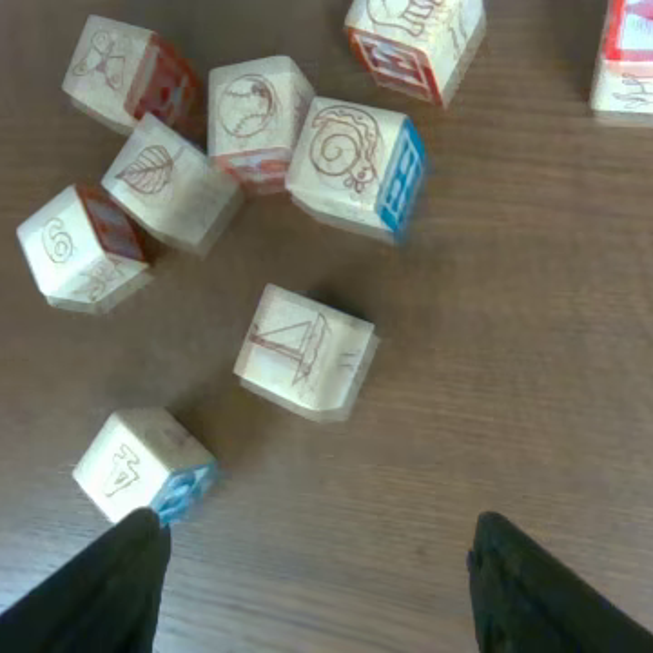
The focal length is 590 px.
Along the camera's viewing axis, the pale cube near x=147, y=468 is 192 millimeters out.
The depth of the blue-printed block near x=405, y=171 is 188 millimeters.
The pale cube near x=147, y=468 is roughly 38 millimeters across.
